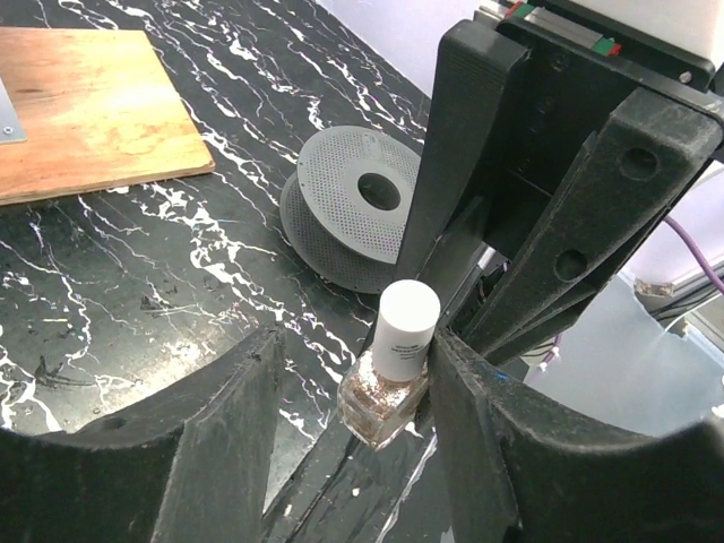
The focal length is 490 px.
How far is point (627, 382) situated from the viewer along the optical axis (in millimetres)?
682

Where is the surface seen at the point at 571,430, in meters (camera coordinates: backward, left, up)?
(-0.072, -0.031, -0.024)

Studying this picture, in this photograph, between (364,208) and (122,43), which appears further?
(122,43)

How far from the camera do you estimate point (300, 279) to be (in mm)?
534

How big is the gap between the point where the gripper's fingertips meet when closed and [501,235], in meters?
0.061

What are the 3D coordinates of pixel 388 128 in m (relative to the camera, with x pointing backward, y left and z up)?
(-0.747, -0.041, 0.218)

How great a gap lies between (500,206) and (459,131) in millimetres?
34

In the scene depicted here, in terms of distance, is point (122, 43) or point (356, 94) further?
point (356, 94)

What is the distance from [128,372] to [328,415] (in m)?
0.184

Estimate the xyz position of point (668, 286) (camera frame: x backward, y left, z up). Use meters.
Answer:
(-0.800, -0.505, -0.025)

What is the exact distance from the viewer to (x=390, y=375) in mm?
140

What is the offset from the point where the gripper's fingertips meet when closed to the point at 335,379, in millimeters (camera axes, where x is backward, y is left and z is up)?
(-343, 24, -90)

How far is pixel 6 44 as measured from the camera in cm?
51.0

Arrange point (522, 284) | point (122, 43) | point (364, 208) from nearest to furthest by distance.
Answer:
point (522, 284), point (364, 208), point (122, 43)

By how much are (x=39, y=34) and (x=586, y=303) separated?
0.630m

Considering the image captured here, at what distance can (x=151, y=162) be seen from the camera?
515 mm

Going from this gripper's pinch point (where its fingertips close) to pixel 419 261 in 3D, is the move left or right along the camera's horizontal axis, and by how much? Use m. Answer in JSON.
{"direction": "right", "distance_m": 0.021}

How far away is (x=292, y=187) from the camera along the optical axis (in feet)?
1.928

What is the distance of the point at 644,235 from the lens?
136 millimetres

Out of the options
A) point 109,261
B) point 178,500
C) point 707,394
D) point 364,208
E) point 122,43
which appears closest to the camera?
point 178,500

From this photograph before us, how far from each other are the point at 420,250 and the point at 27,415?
0.360 meters

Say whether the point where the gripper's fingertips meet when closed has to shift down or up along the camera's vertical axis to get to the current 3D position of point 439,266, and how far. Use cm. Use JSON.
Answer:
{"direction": "up", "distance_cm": 2.1}

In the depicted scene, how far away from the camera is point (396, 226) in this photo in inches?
21.38

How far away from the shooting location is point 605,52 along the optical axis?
11.8cm

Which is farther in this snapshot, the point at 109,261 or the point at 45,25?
the point at 45,25

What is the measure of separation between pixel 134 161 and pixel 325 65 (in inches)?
14.75

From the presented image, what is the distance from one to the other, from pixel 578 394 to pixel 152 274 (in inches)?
20.89
